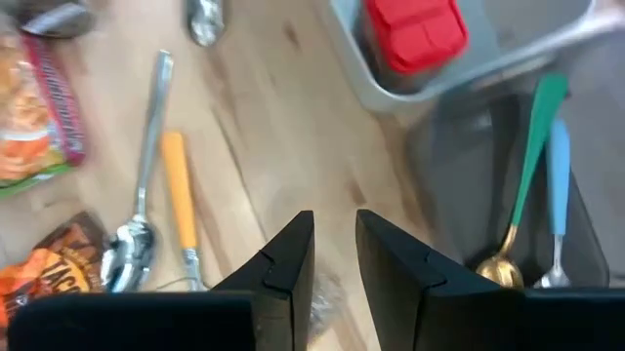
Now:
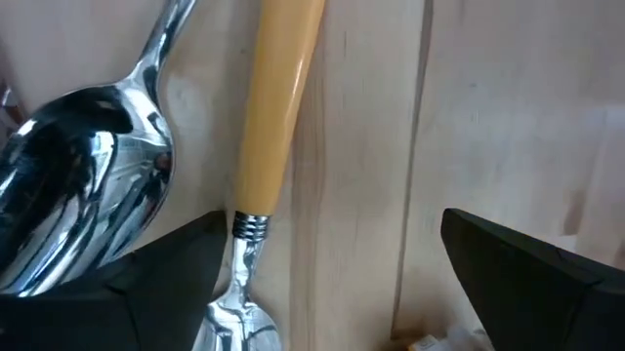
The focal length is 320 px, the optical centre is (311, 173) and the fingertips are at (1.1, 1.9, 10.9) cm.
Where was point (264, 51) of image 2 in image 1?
[175, 195]
